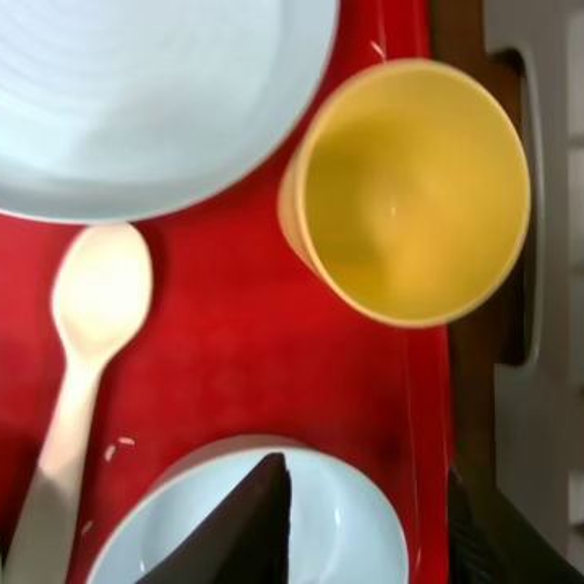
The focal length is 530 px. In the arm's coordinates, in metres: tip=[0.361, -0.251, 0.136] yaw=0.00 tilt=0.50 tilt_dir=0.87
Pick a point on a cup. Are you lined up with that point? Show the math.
Cup: pixel (412, 195)
Spot straight below the gripper: (260, 345)
Gap right in the picture ≈ 0.060 m
Gap up in the picture ≈ 0.064 m
Picture right, in the arm's axes = (cos(yaw), sin(yaw)) = (cos(0.00), sin(0.00)) = (1.000, 0.000)
Picture up, in the arm's axes = (-sin(yaw), cos(yaw)) = (0.000, 1.000)
Move = gap right × picture right + gap up × picture up = 0.060 × (1.000, 0.000) + 0.064 × (0.000, 1.000) = (0.060, 0.064) m
Goal = tip + move = (0.361, -0.251) + (0.060, 0.064) = (0.421, -0.187) m
Distance to move = √(0.060² + 0.064²) = 0.088 m
Lined up (within 0.02 m)? 0.088 ≥ 0.02, so no
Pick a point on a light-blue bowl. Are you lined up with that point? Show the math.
Light-blue bowl: pixel (341, 519)
Spot straight below the gripper: (260, 345)
Gap right in the picture ≈ 0.036 m
Gap up in the picture ≈ -0.082 m
Picture right, in the arm's axes = (cos(yaw), sin(yaw)) = (cos(0.00), sin(0.00)) = (1.000, 0.000)
Picture up, in the arm's axes = (-sin(yaw), cos(yaw)) = (0.000, 1.000)
Move = gap right × picture right + gap up × picture up = 0.036 × (1.000, 0.000) + (-0.082) × (0.000, 1.000) = (0.036, -0.082) m
Goal = tip + move = (0.361, -0.251) + (0.036, -0.082) = (0.397, -0.333) m
Distance to move = √(0.036² + (-0.082)²) = 0.090 m
Lined up (within 0.02 m)? 0.090 ≥ 0.02, so no
